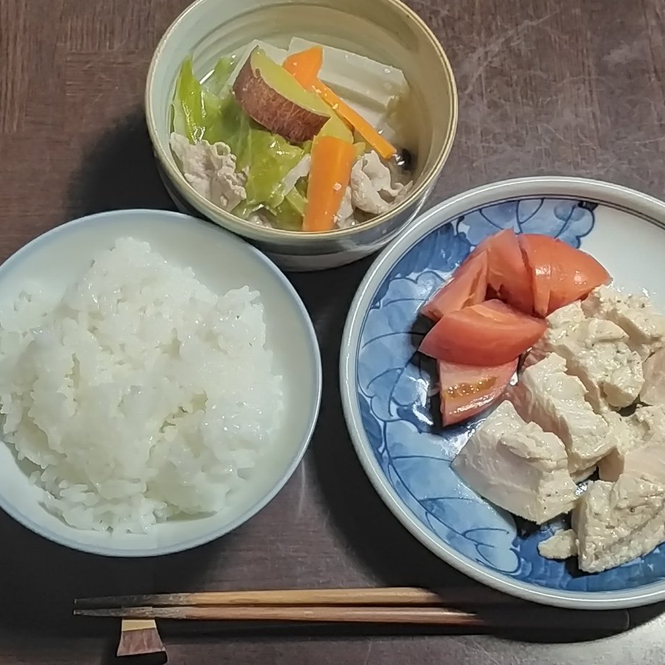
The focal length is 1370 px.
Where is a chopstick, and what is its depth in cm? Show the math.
Position in the image: (350, 609)
Edge pixels: (78, 604), (625, 613)
Size in pixels = √((625 − 78)² + (613 − 604)²) = 547 px
Physical size ≈ 21.2 cm
Distance = focal length × physical size ÷ size in pixels = 1370 × 21.2 ÷ 547 = 53.1 cm
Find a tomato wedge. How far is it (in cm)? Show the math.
Position in the image: (482, 335)
Edge pixels: (420, 343), (546, 326)
Size in pixels = √((546 − 420)² + (343 − 326)²) = 127 px
Physical size ≈ 5.1 cm
Distance = focal length × physical size ÷ size in pixels = 1370 × 5.1 ÷ 127 = 55.0 cm
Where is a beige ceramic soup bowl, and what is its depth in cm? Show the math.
Position in the image: (331, 27)
Edge pixels: (196, 1), (433, 185)
Size in pixels = √((433 − 196)² + (185 − 1)²) = 300 px
Physical size ≈ 12.0 cm
Distance = focal length × physical size ÷ size in pixels = 1370 × 12.0 ÷ 300 = 54.8 cm
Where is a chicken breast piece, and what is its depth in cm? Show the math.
Position in the image: (517, 466)
Edge pixels: (473, 433), (571, 508)
Size in pixels = √((571 − 473)² + (508 − 433)²) = 123 px
Physical size ≈ 4.8 cm
Distance = focal length × physical size ÷ size in pixels = 1370 × 4.8 ÷ 123 = 53.5 cm
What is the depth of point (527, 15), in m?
0.642
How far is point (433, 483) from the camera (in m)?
0.545
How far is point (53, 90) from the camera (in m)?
0.605
